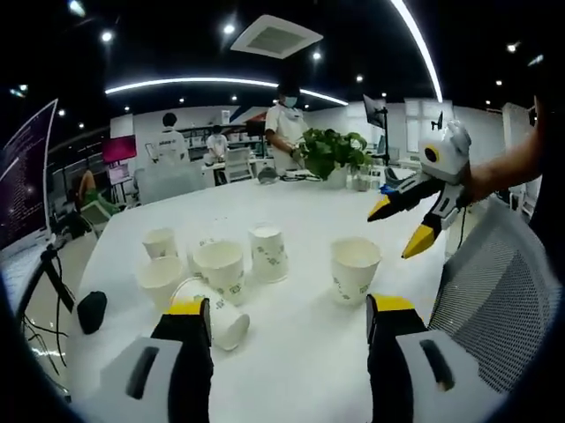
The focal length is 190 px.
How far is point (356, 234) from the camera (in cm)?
44.9
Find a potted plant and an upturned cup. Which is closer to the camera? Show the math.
Potted plant: at (331, 152), depth ≈ 78.7 cm
Upturned cup: at (267, 254), depth ≈ 29.1 cm
Comparison: 29.1 < 78.7
Closer to the camera: upturned cup
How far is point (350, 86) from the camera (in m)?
4.195
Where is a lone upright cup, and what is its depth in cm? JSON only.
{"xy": [354, 269], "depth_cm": 20.8}
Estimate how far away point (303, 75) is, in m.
3.618
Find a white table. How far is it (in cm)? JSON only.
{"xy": [299, 362], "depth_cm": 16.3}
